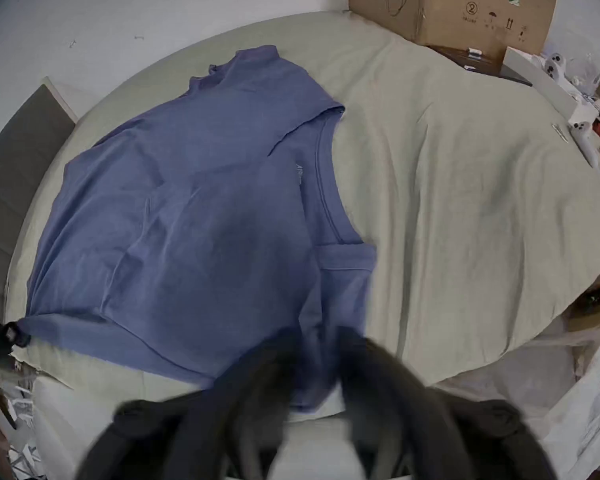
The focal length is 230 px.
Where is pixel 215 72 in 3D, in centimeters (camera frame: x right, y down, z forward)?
(-17.9, -34.0, 35.6)

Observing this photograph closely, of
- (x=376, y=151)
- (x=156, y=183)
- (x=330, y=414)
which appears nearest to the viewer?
(x=330, y=414)

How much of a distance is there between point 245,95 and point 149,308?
312 mm

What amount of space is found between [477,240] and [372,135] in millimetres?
151

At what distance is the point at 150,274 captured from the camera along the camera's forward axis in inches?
7.32

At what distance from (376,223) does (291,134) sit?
0.15m

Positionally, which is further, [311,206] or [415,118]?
[415,118]

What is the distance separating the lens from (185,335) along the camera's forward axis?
16.1cm

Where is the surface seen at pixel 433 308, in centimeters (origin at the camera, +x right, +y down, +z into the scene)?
(9.5, 5.0, 13.9)

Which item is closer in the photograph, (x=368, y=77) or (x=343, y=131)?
(x=343, y=131)

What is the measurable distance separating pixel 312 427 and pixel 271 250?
14.2 centimetres

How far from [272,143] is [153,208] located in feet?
0.51

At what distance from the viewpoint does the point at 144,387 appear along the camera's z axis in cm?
14.7

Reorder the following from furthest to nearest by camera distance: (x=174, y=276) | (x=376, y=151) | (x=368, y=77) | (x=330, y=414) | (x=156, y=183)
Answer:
(x=368, y=77), (x=156, y=183), (x=376, y=151), (x=174, y=276), (x=330, y=414)

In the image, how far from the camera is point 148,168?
9.94 inches

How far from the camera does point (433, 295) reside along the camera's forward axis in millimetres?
142

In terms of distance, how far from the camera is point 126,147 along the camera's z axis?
0.927 feet

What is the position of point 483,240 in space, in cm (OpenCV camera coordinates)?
(15.6, 0.1, 15.0)

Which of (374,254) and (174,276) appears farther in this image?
(174,276)

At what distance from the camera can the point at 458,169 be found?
18.4cm

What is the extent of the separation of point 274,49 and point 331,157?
0.35 metres

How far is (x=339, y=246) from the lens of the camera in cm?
17.3

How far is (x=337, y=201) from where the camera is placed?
0.629 ft
